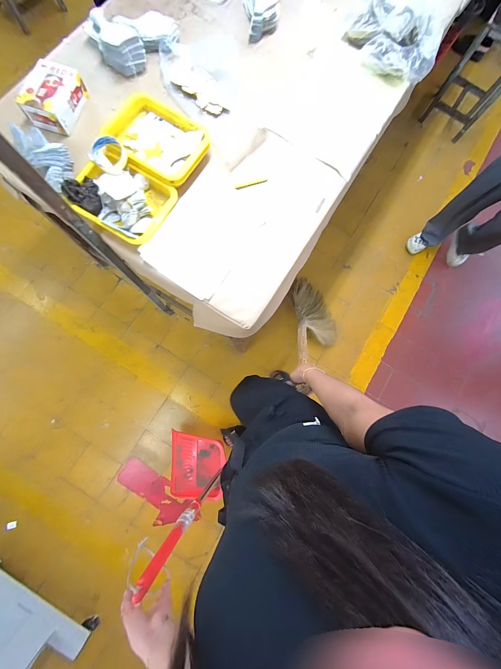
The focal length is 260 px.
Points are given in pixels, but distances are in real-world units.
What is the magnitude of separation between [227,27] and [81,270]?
125.9 centimetres

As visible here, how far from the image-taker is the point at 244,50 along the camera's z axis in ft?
2.682

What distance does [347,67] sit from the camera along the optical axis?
851 millimetres

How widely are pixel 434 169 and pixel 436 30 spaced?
100.8 centimetres

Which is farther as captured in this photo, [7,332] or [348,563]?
[7,332]

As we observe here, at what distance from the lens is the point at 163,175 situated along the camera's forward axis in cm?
69.2

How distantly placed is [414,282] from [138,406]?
68.13 inches

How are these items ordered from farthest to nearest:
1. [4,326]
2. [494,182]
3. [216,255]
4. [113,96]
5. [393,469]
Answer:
[4,326] > [494,182] > [113,96] > [216,255] > [393,469]

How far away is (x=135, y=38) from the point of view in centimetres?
72.4

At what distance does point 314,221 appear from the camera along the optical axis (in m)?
0.750

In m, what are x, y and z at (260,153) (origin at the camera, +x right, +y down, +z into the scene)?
(0.032, -0.551, 0.779)

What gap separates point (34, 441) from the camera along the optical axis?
129.8 centimetres

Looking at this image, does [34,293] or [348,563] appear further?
[34,293]

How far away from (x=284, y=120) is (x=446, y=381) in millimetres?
1518

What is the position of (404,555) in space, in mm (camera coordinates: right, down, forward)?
(87, 125, 144)

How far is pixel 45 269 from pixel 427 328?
7.333ft

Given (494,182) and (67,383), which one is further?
(67,383)

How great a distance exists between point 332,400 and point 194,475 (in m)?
1.046

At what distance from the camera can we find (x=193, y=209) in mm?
716

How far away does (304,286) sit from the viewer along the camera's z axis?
1479 millimetres

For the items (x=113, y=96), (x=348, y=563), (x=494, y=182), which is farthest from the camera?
(x=494, y=182)

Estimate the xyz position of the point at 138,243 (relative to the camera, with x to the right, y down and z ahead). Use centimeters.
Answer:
(-29.6, -24.2, 67.8)

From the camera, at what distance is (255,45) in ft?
2.700
